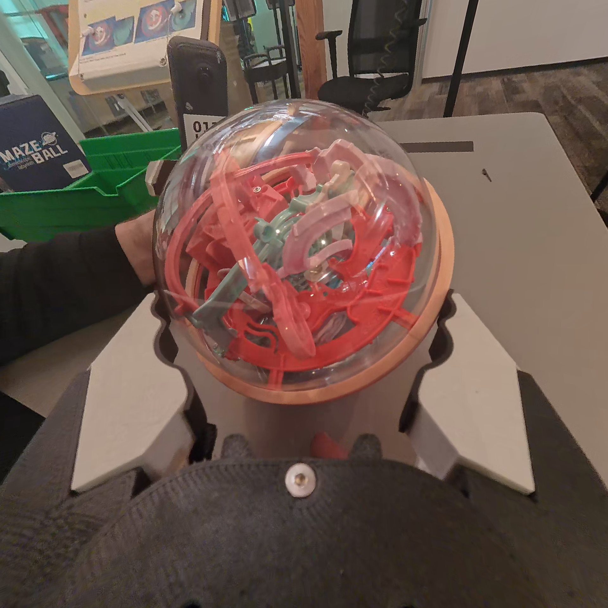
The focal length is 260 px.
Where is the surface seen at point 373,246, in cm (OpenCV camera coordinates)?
(3.0, -2.5, 11.1)

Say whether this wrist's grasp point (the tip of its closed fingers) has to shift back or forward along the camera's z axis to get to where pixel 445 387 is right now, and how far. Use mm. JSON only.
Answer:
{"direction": "back", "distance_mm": 80}

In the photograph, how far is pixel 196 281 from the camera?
11.8 centimetres

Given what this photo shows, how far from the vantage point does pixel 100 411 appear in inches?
2.58

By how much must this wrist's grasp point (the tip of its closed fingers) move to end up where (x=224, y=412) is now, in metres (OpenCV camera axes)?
(-0.062, 0.099, 0.045)

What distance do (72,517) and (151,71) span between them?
59.6 centimetres

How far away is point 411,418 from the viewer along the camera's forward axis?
0.240ft

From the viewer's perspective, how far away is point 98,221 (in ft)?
1.071

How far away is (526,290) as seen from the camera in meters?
0.229

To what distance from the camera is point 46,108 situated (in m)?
0.555

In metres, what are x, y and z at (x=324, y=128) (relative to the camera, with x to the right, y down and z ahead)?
(0.010, -0.083, 0.120)

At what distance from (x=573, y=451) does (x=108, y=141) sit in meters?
0.663

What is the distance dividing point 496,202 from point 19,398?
0.557m

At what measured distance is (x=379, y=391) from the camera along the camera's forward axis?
191mm

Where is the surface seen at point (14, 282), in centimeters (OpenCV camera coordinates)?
(-26.7, -2.0, 23.5)

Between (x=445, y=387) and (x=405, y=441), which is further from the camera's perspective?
(x=405, y=441)

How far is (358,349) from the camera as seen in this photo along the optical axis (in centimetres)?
10.9

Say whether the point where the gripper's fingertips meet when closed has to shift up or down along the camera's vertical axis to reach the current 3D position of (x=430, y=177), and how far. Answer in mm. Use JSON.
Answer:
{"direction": "up", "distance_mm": 179}

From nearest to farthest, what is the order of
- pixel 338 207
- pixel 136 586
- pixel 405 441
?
pixel 136 586
pixel 338 207
pixel 405 441

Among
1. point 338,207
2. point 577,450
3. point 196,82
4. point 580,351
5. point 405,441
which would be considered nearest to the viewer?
point 577,450

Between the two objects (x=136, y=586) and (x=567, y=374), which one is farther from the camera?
(x=567, y=374)

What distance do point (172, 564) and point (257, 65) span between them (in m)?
2.437

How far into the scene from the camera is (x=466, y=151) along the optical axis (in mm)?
431

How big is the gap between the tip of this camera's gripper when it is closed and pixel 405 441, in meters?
0.124

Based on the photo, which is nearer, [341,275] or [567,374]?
[341,275]

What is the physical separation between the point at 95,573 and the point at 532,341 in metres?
0.263

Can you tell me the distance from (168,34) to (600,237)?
2.135 ft
